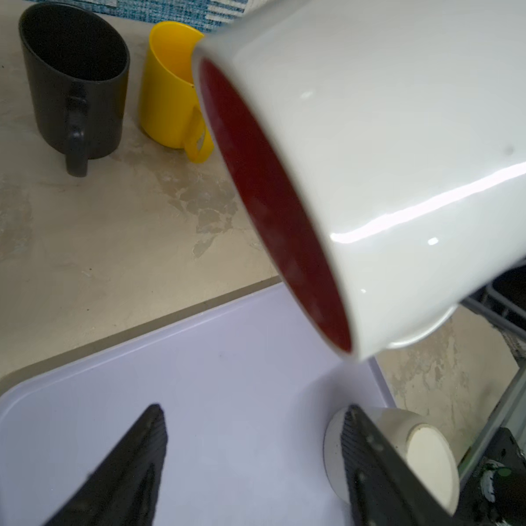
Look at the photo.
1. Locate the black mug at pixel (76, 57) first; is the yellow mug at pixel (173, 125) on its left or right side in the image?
right
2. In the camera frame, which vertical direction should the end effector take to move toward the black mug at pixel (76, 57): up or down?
up
